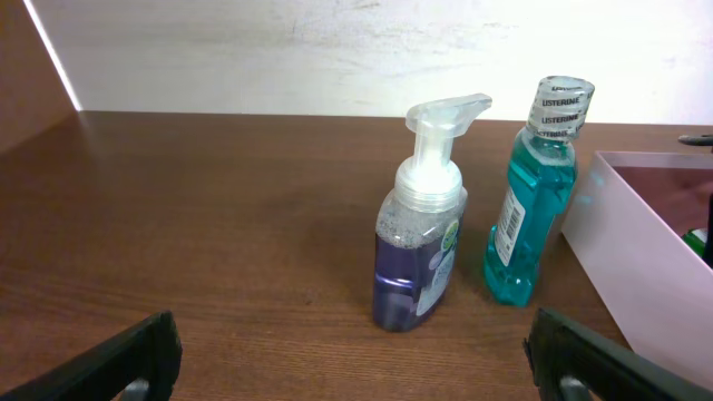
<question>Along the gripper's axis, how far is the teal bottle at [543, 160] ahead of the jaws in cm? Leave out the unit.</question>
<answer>15.0</answer>
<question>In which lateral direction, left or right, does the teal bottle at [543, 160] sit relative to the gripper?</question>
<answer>right</answer>
